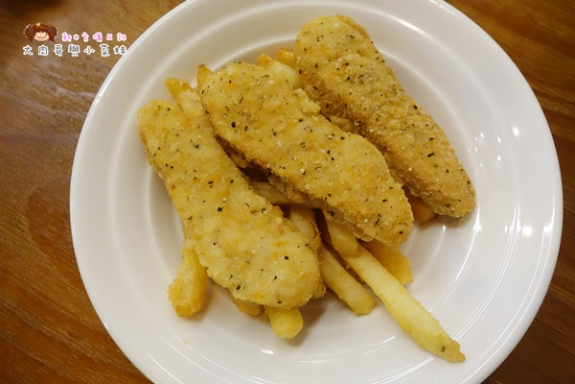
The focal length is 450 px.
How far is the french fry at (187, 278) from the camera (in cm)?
20.0
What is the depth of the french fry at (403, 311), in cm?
18.6
